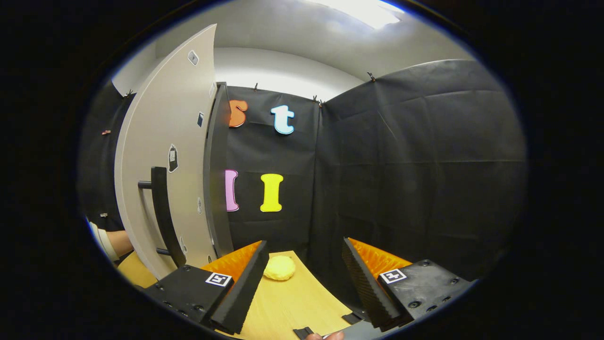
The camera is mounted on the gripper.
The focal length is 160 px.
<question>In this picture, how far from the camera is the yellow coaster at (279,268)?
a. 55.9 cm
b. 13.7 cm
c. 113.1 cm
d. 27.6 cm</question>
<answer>a. 55.9 cm</answer>
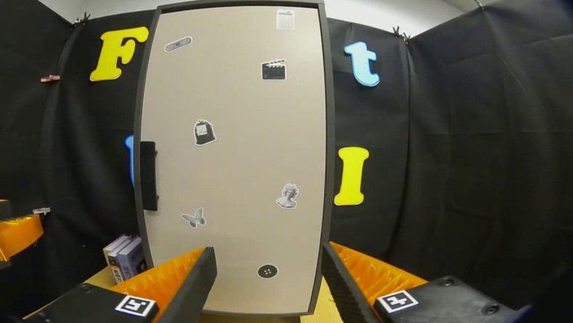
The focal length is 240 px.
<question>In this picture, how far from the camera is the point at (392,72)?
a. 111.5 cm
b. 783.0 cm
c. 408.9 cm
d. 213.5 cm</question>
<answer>a. 111.5 cm</answer>
